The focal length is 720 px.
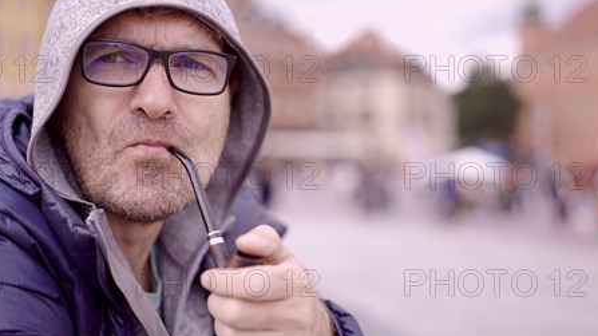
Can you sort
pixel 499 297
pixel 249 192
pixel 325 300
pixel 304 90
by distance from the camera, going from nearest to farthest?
1. pixel 325 300
2. pixel 249 192
3. pixel 499 297
4. pixel 304 90

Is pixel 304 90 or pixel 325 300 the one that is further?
pixel 304 90

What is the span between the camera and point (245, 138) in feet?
5.82

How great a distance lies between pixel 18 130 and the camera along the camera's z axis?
1.34 m

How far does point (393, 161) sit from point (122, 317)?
60.2m

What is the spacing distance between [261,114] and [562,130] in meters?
63.3

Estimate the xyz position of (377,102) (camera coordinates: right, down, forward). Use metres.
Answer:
(6.90, -5.75, 63.48)

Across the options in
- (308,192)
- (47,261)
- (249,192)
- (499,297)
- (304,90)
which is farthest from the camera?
(304,90)

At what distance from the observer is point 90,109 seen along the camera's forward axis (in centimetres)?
131

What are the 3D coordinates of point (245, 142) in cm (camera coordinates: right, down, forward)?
(-13, -6, 177)

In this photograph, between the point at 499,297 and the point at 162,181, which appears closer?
the point at 162,181

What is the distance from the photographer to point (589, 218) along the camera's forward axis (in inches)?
604

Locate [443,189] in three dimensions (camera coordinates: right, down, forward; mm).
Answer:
(4124, 612, 20776)

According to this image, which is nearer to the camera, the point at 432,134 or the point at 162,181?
the point at 162,181

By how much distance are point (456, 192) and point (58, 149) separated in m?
18.6

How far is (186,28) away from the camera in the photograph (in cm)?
132

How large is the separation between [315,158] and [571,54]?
23.6 m

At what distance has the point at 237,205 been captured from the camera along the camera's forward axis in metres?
1.80

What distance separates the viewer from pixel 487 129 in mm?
64397

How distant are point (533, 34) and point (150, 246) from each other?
242 ft

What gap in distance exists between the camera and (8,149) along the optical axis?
122 cm

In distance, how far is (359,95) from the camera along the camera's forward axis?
63.3m

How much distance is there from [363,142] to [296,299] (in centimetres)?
6086
